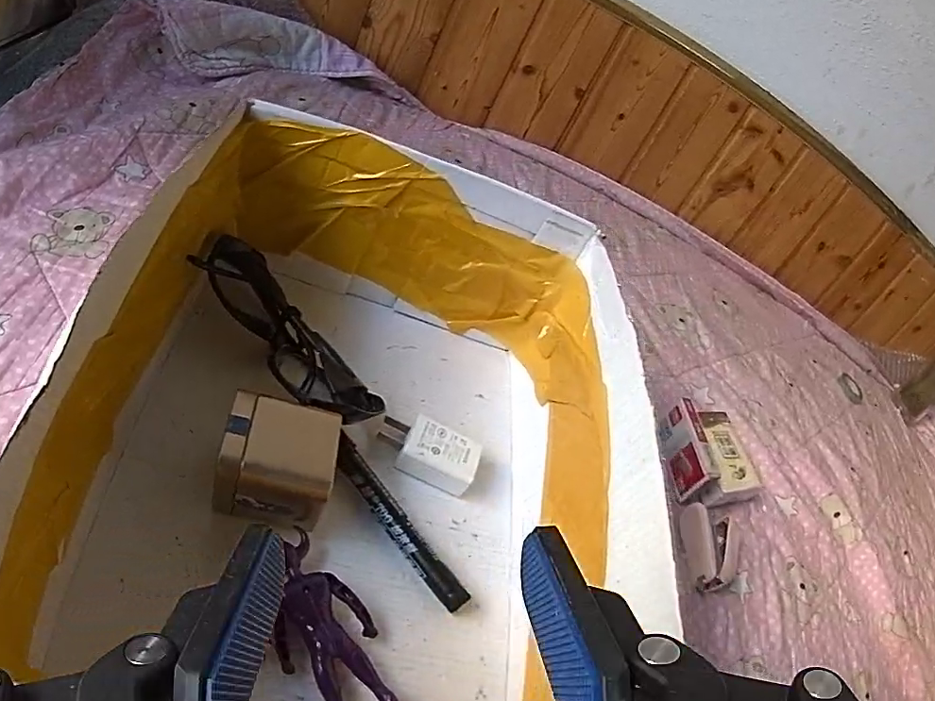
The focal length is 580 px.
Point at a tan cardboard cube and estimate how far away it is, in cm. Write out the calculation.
Position in the image: (277, 457)
Endpoints: (219, 448), (334, 475)
Apparent span = sqrt((334 - 219)^2 + (475 - 448)^2) = 118 px
Physical span: about 5.2 cm
Depth = focal length * physical span / apparent span = 580 * 5.2 / 118 = 25.6 cm
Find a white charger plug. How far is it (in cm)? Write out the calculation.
Position in the image: (440, 455)
Endpoints: (379, 426), (475, 474)
Apparent span = sqrt((475 - 379)^2 + (474 - 426)^2) = 107 px
Physical span: about 6.3 cm
Depth = focal length * physical span / apparent span = 580 * 6.3 / 107 = 34.1 cm
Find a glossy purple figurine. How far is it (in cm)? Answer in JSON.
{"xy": [341, 655], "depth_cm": 23.9}
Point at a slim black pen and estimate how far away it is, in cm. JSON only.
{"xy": [402, 518], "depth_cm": 29.1}
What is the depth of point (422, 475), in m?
0.32
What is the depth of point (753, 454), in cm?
45.4
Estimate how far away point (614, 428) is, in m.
0.26
